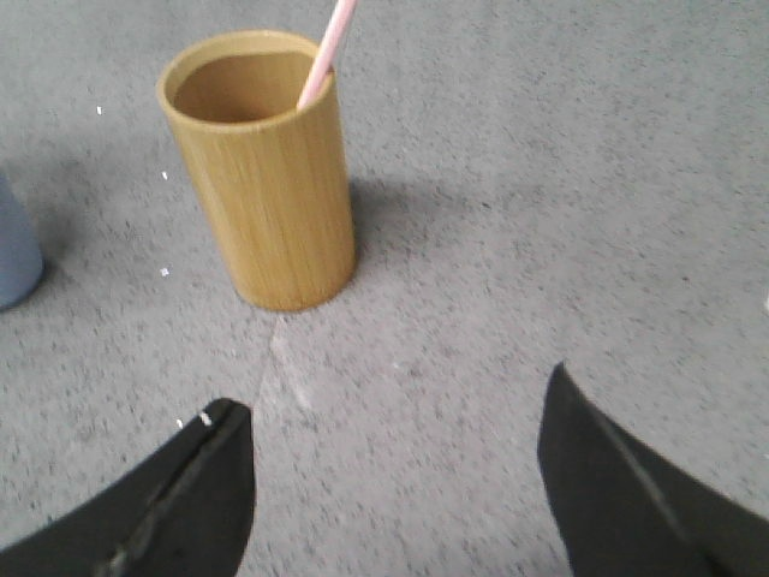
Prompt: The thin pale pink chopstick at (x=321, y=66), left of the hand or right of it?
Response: Left.

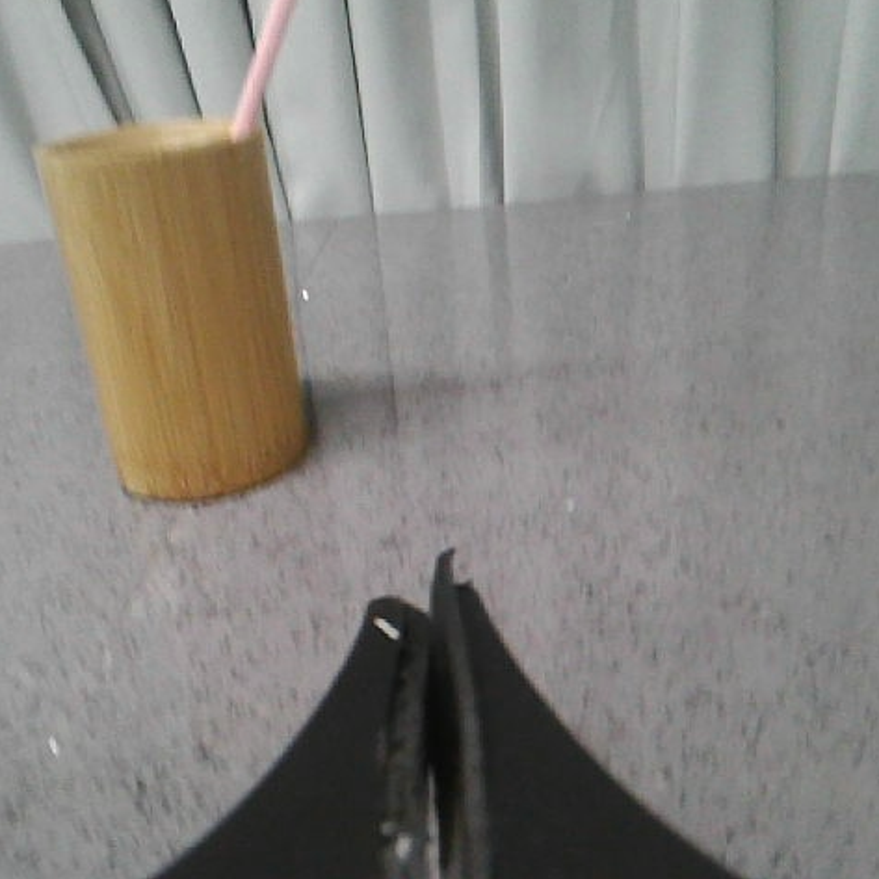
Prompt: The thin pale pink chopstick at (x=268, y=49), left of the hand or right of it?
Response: Left.

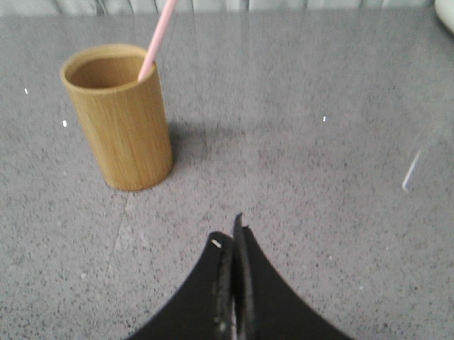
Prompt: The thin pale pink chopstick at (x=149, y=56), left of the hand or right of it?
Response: Left.

